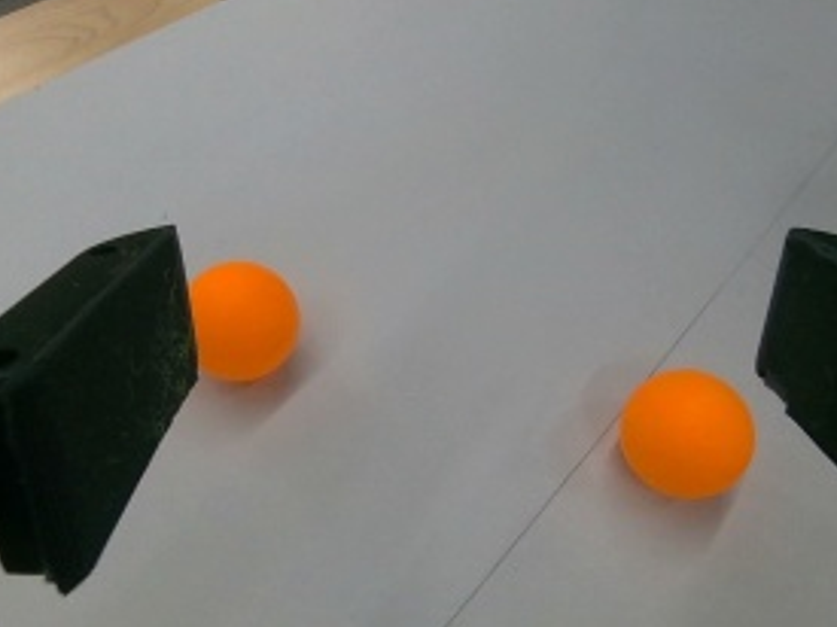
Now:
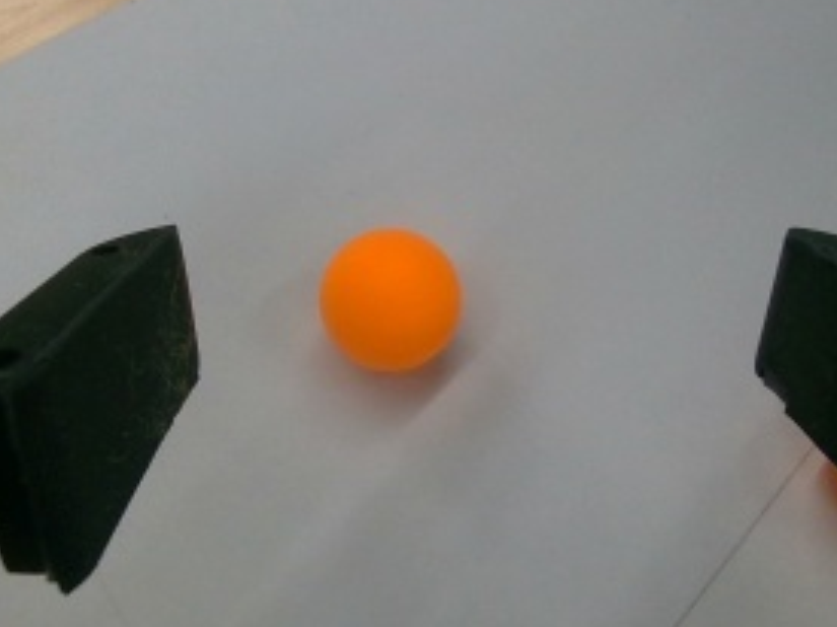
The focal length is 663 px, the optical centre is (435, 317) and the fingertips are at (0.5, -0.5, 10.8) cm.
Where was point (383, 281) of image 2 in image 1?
[225, 302]
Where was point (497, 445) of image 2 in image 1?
[335, 440]
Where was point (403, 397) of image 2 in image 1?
[255, 404]
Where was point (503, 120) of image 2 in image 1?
[356, 176]
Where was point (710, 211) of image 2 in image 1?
[533, 243]
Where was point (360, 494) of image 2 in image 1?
[213, 487]
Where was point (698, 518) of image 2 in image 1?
[507, 493]
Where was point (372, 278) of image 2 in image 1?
[217, 300]
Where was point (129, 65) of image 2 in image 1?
[31, 140]
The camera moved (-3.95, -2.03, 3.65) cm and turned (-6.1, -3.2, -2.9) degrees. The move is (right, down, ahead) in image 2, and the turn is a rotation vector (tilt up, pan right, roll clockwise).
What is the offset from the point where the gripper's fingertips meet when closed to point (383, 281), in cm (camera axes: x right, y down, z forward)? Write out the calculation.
Match in image 1: (225, 302)
Lens distortion: small
Corrected for the turn = (225, 302) rotated by (6.1, 3.2, 2.9) degrees = (266, 222)
Shift in x = 266 - 383 = -117 px
Pixels from centre = 266 - 435 = -169 px
Depth = (focal length * move right - pixels from centre * move ahead) / shift = (663 * (-3.95) - (-169) * 3.65) / (-117) = (-2618.85 - (-616.85)) / (-117) = -2002 / (-117) = 17.1 cm
Right of the camera = (x - centre x) * depth / focal length = (383 - 435) * 17.1 / 663 = -1.3 cm
Down from the camera = (y - centre y) * depth / focal length = (281 - 317) * 17.1 / 663 = -0.9 cm
Offset = (right, down, depth) - fingertips = (-1.3, -0.9, 17.1) - (0.5, -0.5, 10.8) = (-1.8, -0.4, 6.3) cm
Between the fingers? no
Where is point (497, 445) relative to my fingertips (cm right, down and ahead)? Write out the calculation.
Match in image 1: (335, 440)
Lens distortion: small
Corrected for the turn = (335, 440) rotated by (6.1, 3.2, 2.9) degrees = (370, 363)
Shift in x = 370 - 497 = -127 px
Pixels from centre = 370 - 435 = -65 px
Depth = (focal length * move right - pixels from centre * move ahead) / shift = (663 * (-3.95) - (-65) * 3.65) / (-127) = (-2618.85 - (-237.25)) / (-127) = -2381.6 / (-127) = 18.8 cm
Right of the camera = (x - centre x) * depth / focal length = (497 - 435) * 18.8 / 663 = 1.8 cm
Down from the camera = (y - centre y) * depth / focal length = (445 - 317) * 18.8 / 663 = 3.6 cm
Offset = (right, down, depth) - fingertips = (1.8, 3.6, 18.8) - (0.5, -0.5, 10.8) = (1.3, 4.1, 8.0) cm
Between the fingers? no
